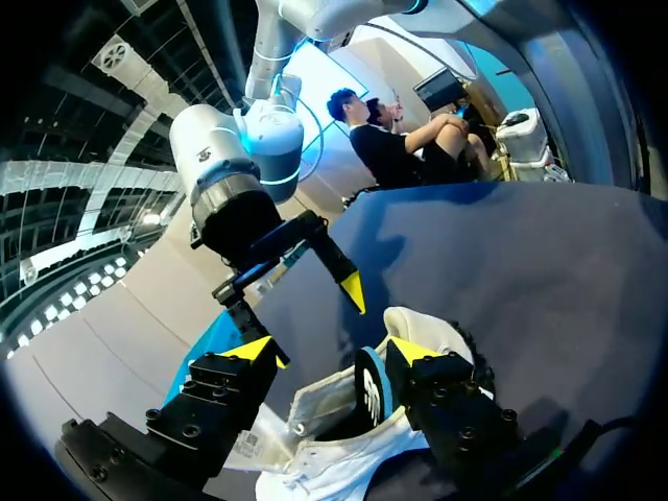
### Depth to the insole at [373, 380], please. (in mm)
129 millimeters, roughly.

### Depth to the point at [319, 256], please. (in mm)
214 millimeters, roughly.

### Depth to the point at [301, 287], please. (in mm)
677 millimeters, roughly.

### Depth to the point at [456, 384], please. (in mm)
63 millimeters, roughly.

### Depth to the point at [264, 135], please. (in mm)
274 millimeters, roughly.

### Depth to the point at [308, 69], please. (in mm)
1177 millimeters, roughly.

